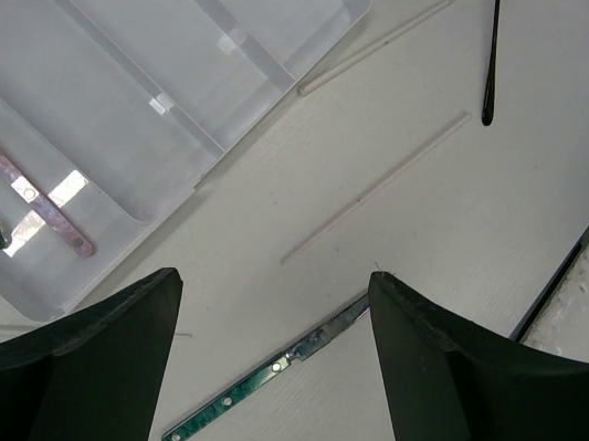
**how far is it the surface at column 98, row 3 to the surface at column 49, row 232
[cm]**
17.4

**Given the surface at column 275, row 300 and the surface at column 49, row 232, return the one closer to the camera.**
surface at column 49, row 232

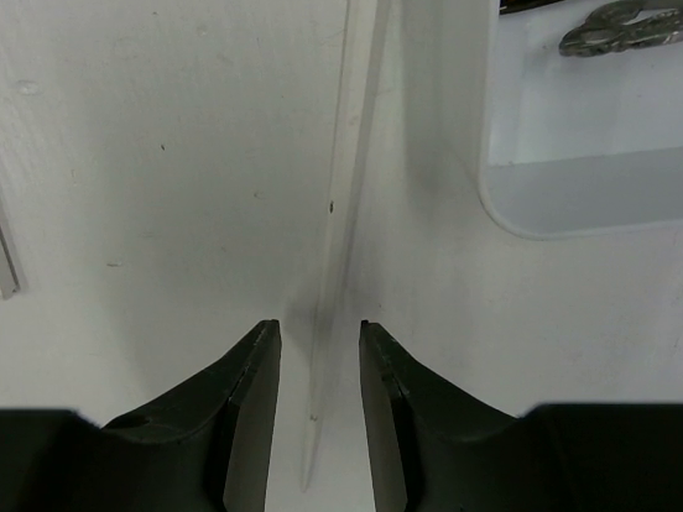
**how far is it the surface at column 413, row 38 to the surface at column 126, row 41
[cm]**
6.8

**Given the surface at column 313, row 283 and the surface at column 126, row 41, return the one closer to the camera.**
surface at column 126, row 41

